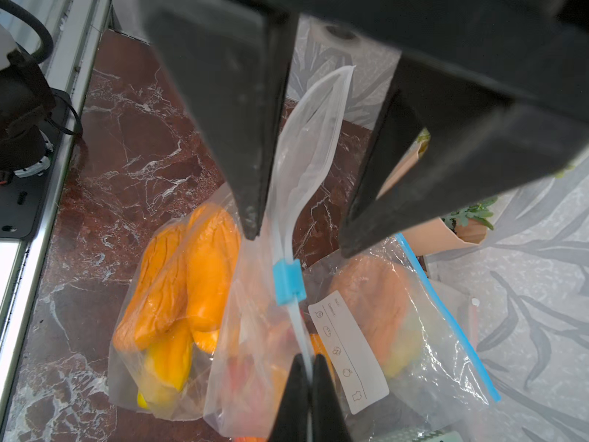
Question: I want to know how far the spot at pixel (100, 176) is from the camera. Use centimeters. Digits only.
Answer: 35.4

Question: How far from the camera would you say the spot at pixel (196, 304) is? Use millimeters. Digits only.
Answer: 241

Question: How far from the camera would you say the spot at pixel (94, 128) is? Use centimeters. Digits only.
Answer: 37.3

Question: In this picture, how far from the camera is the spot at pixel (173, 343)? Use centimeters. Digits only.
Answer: 25.5

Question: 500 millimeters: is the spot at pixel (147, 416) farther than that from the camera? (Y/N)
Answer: N

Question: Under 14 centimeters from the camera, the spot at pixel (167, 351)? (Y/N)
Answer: N

